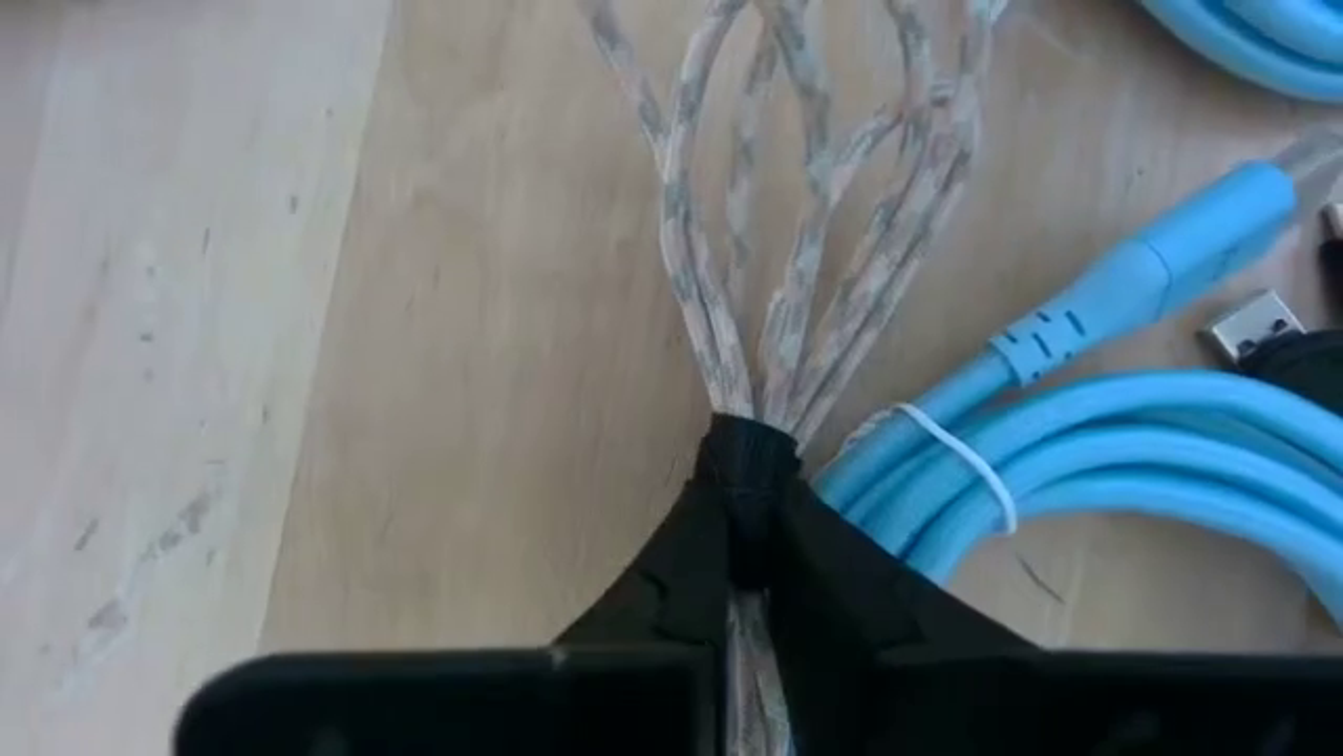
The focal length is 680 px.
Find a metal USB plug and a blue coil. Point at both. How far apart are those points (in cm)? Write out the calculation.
Metal USB plug: at (1260, 326), depth ~ 11.8 cm
Blue coil: at (1136, 463), depth ~ 10.5 cm
Offset in the image plane ~ 3.8 cm
Depth offset = 11.8 - 10.5 = 1.3 cm
Distance = sqrt(offset in the image plane**2 + depth offset**2) = sqrt(3.8**2 + 1.3**2) = 4.0 cm
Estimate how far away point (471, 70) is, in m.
0.11
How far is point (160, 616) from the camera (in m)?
0.10
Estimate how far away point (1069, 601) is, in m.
0.12
